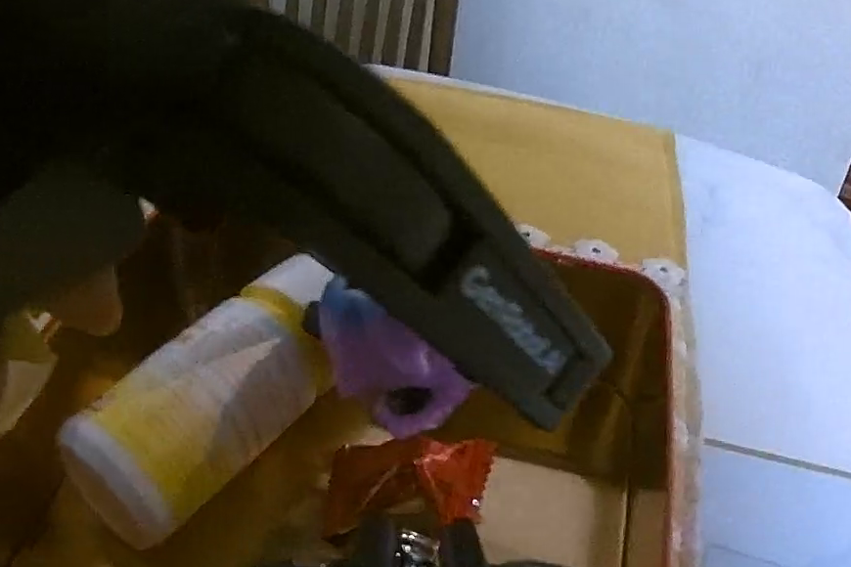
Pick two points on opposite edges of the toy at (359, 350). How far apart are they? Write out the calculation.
Physical span ~ 4.6 cm
Endpoints: (312, 312), (446, 420)
Span in pixels = sqrt((446 - 312)**2 + (420 - 312)**2) = 172 px
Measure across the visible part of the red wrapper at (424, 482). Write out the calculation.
Physical span ~ 5.1 cm
Endpoints: (326, 497), (490, 473)
Span in pixels = sqrt((490 - 326)**2 + (497 - 473)**2) = 166 px
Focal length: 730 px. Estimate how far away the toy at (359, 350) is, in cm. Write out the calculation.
Depth = focal length * physical span / span in pixels = 730 * 4.6 / 172 = 19.5 cm
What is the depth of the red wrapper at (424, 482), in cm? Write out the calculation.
Depth = focal length * physical span / span in pixels = 730 * 5.1 / 166 = 22.4 cm
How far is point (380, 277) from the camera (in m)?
0.088
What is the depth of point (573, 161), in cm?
41.3
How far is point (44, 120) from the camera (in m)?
0.072
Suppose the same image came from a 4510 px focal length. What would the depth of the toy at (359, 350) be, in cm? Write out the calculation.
Depth = focal length * physical span / span in pixels = 4510 * 4.6 / 172 = 120.6 cm
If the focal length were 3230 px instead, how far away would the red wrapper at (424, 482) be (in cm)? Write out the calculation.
Depth = focal length * physical span / span in pixels = 3230 * 5.1 / 166 = 99.2 cm
